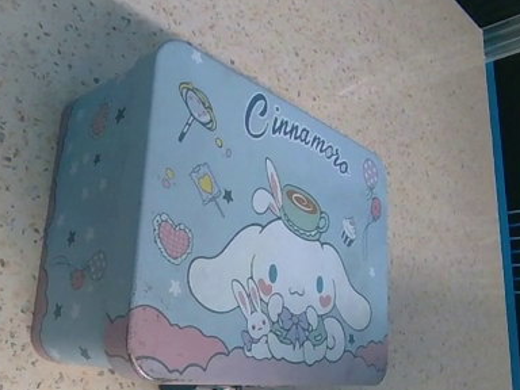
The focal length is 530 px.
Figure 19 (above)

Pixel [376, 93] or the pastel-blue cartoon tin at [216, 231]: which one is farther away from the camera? pixel [376, 93]
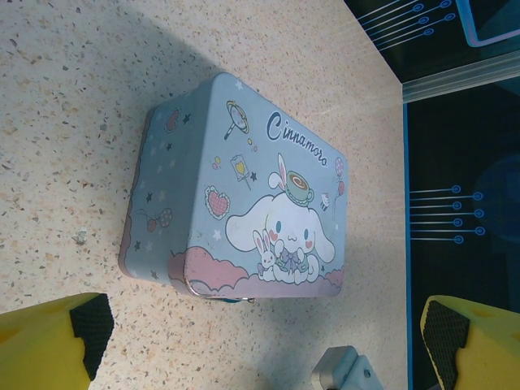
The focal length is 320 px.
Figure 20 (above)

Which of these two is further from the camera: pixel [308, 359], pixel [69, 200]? pixel [308, 359]
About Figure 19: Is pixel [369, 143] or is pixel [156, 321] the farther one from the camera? pixel [369, 143]
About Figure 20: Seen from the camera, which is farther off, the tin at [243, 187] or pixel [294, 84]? pixel [294, 84]
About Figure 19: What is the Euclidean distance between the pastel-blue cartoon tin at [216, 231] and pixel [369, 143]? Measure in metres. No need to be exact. about 0.30 m
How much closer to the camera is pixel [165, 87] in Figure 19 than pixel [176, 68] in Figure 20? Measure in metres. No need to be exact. 0.05 m
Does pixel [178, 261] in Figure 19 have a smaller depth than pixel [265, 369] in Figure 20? yep
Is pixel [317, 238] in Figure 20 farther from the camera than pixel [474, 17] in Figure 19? nope
